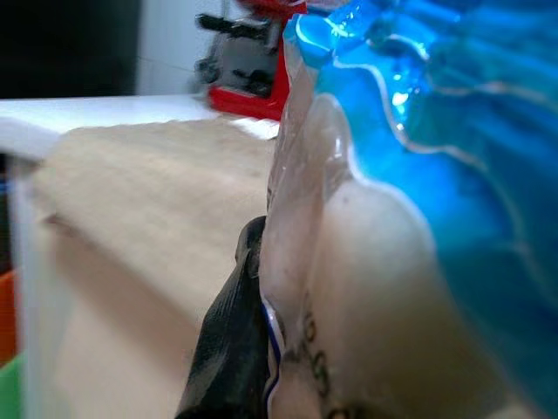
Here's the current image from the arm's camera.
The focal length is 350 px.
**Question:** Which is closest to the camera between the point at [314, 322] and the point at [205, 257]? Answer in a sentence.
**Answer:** Between the point at [314, 322] and the point at [205, 257], the one more in the foreground is the point at [314, 322].

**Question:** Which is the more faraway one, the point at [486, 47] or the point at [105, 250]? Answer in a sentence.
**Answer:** When the point at [486, 47] and the point at [105, 250] are compared by camera distance, the farther is the point at [105, 250].

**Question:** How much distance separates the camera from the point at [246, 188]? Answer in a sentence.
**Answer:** The estimated depth of the point at [246, 188] from the camera is 26.9 centimetres.

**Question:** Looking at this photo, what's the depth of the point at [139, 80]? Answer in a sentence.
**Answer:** The range from the camera to the point at [139, 80] is 84.2 centimetres.

